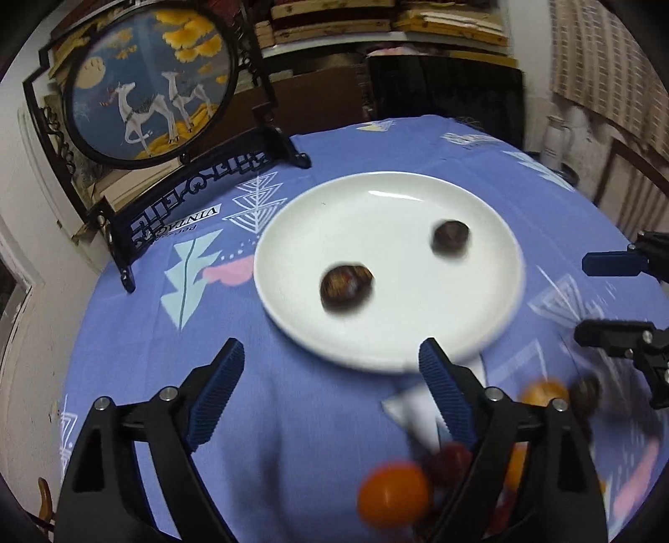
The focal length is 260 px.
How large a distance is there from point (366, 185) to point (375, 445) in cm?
28.8

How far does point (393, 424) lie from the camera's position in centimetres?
15.4

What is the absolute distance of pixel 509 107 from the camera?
1.026m

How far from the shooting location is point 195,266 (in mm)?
306

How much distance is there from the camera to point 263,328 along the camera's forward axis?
22.7cm

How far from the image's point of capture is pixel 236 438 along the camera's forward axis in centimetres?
15.9

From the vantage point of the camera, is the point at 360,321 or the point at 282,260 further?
the point at 282,260

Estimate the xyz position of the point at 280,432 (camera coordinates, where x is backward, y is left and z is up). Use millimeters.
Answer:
(-161, 37, -116)

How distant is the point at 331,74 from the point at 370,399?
120.4 centimetres

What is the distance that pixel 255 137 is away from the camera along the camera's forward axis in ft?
1.386

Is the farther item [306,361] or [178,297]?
[178,297]

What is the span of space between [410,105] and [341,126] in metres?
0.346

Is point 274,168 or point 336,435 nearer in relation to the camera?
point 336,435

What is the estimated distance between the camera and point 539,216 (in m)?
0.257

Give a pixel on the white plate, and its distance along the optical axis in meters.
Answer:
(376, 183), 0.315 meters

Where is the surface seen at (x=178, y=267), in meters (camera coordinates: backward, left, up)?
(-0.312, 0.211, 0.010)

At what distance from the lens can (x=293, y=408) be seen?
0.173 m

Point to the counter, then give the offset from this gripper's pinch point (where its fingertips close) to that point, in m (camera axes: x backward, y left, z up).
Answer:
(292, 417), offset (-0.038, 0.028, -0.072)

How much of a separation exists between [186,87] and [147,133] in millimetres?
98
